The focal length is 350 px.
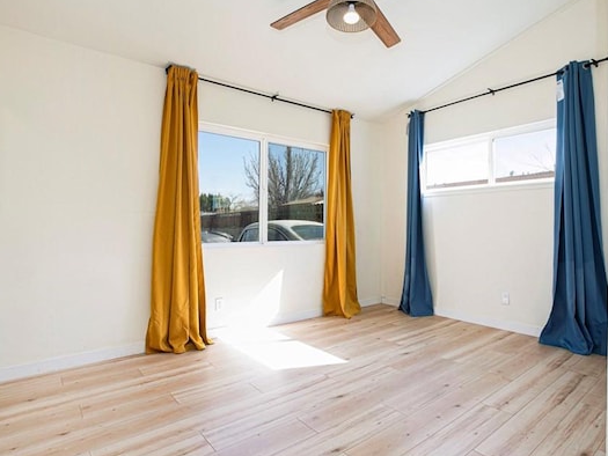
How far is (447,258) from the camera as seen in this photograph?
13.6ft

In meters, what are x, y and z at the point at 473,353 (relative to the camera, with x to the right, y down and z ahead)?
(1.48, 1.10, 2.99)

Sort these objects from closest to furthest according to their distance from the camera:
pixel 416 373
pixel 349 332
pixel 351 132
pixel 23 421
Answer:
pixel 23 421, pixel 416 373, pixel 349 332, pixel 351 132

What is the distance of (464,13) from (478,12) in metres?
0.13

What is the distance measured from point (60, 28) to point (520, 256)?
441 cm

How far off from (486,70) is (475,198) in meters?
1.40

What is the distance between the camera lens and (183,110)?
10.6 ft

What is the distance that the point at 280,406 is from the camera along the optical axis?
7.13 feet

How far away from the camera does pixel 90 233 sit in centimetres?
291

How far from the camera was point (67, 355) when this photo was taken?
2.82 meters

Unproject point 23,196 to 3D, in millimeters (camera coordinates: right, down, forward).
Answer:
(-2013, -227, 2682)

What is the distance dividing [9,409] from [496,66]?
16.3 feet

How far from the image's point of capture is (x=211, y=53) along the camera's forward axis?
312 cm

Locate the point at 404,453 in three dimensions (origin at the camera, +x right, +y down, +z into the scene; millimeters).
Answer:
(496, 1103, 1692)

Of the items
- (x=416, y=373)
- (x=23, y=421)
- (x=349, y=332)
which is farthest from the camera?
(x=349, y=332)

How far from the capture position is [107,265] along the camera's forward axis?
298 centimetres

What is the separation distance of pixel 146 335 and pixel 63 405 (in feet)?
2.98

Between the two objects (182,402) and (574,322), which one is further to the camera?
(574,322)

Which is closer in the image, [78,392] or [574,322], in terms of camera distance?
[78,392]

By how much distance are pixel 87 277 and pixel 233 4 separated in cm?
237

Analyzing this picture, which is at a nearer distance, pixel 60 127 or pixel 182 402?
pixel 182 402

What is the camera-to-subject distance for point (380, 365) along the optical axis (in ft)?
9.12

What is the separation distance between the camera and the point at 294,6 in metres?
2.75
